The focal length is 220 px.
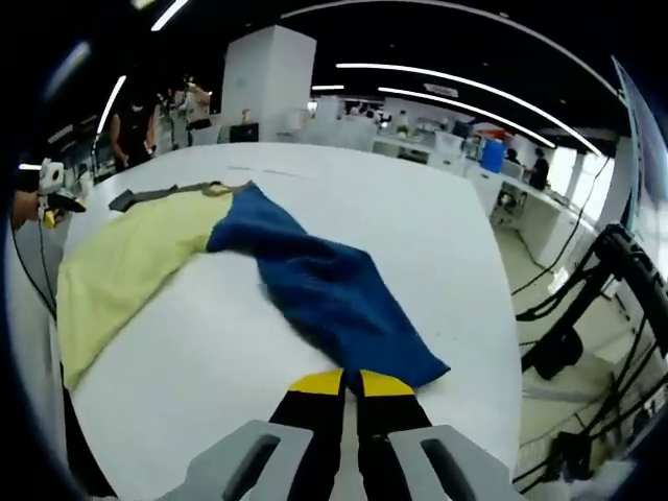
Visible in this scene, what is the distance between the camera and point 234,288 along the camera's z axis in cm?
17.1

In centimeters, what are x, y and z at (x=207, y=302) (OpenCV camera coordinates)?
(-11.2, 3.0, 15.5)

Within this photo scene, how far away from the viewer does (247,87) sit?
224.1cm

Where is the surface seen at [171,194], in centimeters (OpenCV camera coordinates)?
(-37.7, -15.7, 36.0)

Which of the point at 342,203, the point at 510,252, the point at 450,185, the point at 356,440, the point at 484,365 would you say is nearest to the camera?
the point at 356,440

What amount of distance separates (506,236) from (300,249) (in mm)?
2932

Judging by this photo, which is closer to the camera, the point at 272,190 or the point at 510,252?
the point at 272,190

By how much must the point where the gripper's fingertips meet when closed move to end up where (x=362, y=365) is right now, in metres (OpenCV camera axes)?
(0.000, 0.003, -0.008)

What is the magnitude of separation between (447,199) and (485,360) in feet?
1.31

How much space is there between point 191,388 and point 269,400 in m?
0.05

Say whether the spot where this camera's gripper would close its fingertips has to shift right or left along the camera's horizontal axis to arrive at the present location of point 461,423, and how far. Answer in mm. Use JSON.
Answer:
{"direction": "right", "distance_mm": 62}

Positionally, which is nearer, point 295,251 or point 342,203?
point 295,251

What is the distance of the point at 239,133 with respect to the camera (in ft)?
7.63

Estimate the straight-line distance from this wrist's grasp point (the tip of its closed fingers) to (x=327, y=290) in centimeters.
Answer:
5.7

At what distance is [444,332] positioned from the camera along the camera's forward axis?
0.16 metres

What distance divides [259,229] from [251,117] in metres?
3.36

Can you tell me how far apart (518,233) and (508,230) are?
0.573 feet

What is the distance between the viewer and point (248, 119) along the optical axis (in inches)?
97.20

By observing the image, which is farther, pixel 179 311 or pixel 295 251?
pixel 295 251

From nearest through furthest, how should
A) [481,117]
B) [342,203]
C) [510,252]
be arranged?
[342,203], [510,252], [481,117]

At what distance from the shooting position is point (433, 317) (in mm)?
171

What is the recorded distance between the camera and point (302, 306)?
0.523 feet

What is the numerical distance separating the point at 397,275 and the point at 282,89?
3.60 metres

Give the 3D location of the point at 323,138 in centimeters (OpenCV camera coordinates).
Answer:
(-11.1, -70.1, 106.9)

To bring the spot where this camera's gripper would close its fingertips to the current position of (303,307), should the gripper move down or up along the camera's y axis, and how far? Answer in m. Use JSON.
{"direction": "up", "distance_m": 0.025}

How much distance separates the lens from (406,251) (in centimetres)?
25.6

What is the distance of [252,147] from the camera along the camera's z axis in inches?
33.77
